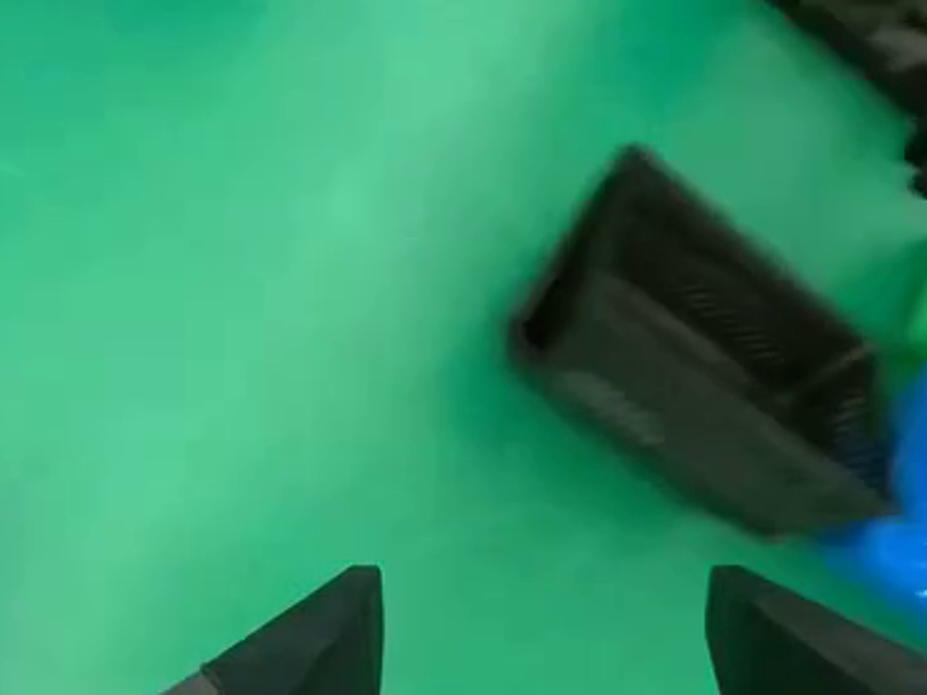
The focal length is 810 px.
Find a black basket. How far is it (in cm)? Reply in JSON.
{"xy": [668, 386], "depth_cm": 31.3}
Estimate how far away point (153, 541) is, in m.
0.329
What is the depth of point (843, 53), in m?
0.457
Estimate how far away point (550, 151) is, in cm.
39.9
